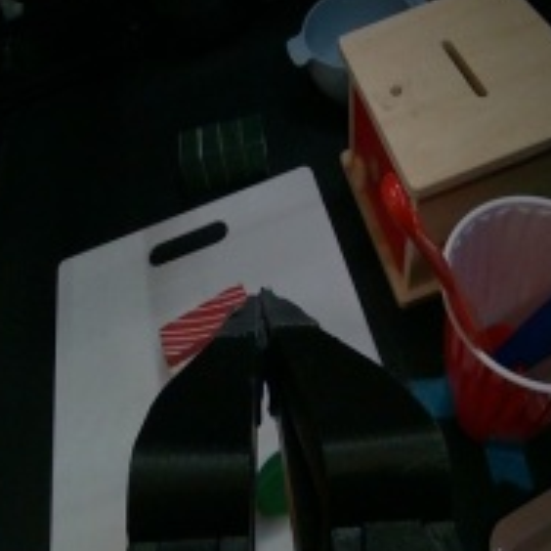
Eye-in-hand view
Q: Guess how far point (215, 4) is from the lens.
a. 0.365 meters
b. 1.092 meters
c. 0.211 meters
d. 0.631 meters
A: d. 0.631 meters
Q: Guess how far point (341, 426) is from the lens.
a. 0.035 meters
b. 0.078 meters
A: b. 0.078 meters
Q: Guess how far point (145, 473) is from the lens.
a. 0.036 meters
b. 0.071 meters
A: b. 0.071 meters
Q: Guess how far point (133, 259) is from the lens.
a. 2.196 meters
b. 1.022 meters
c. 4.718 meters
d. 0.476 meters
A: d. 0.476 meters
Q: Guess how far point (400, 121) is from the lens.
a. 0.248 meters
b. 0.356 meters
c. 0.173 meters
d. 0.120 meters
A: b. 0.356 meters
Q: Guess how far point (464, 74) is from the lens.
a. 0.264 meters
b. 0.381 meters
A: b. 0.381 meters
